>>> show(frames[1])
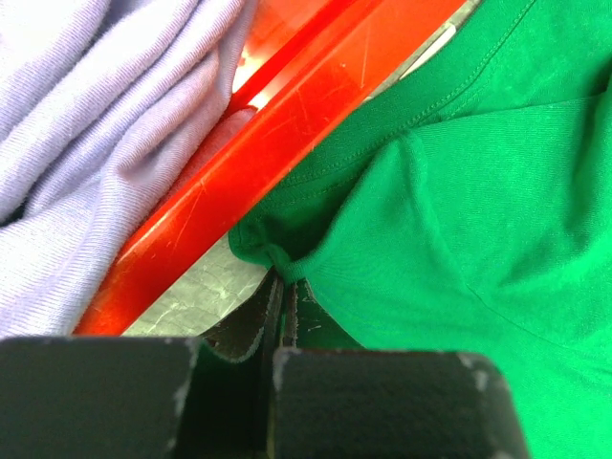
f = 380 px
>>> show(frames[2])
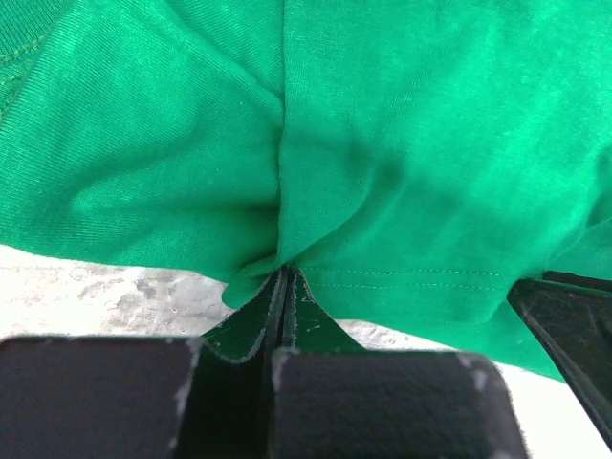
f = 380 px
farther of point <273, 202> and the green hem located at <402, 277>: the green hem located at <402, 277>
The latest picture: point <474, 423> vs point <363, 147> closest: point <474, 423>
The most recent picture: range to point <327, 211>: 13.9 cm
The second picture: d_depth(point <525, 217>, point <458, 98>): 2.7 cm
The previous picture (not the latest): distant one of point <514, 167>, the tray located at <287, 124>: point <514, 167>
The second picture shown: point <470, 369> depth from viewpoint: 3.2 cm
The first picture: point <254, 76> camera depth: 13.7 cm
